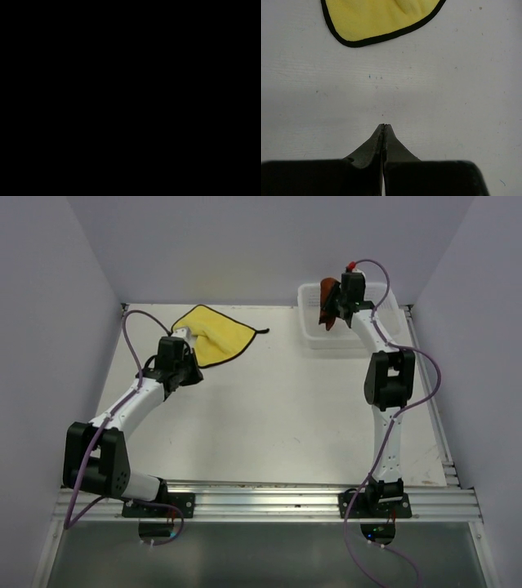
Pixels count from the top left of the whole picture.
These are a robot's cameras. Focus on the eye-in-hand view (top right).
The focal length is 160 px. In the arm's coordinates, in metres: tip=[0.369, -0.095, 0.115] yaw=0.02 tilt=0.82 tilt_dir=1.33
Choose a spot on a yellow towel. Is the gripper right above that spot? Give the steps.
Yellow towel: at (379, 18)
Spot straight below the gripper: (369, 111)
Gap right in the picture ≈ 0.015 m
Gap up in the picture ≈ 0.140 m
Picture right, in the arm's axes = (cos(yaw), sin(yaw)) = (cos(0.02), sin(0.02)) = (1.000, 0.020)
Picture up, in the arm's axes = (-sin(yaw), cos(yaw)) = (-0.020, 1.000)
Move = gap right * picture right + gap up * picture up = 0.015 * (1.000, 0.020) + 0.140 * (-0.020, 1.000) = (0.012, 0.140) m
Target = tip + move = (0.369, -0.095) + (0.012, 0.140) = (0.381, 0.045) m
Distance to move = sqrt(0.012^2 + 0.140^2) = 0.141 m
Lined up (within 0.02 m)? 0.141 >= 0.02, so no
